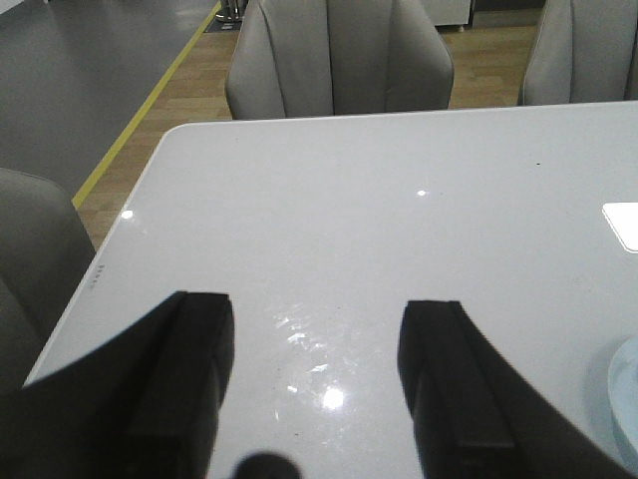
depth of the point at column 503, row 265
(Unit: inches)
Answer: 23.0 inches
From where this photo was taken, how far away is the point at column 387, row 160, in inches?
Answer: 30.4 inches
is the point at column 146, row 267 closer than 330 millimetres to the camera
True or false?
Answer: false
